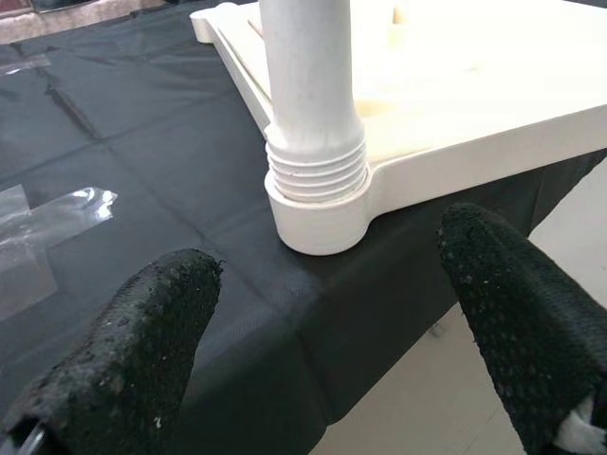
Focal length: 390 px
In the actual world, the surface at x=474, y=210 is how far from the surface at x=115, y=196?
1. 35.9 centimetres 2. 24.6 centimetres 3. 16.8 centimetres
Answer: 2
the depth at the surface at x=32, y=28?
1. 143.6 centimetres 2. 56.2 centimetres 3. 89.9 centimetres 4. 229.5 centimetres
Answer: 3
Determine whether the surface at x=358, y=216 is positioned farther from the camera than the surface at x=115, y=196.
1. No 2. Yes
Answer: 1
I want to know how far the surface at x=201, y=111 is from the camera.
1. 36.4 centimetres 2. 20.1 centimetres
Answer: 1
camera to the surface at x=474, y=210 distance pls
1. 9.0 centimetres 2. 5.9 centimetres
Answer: 1
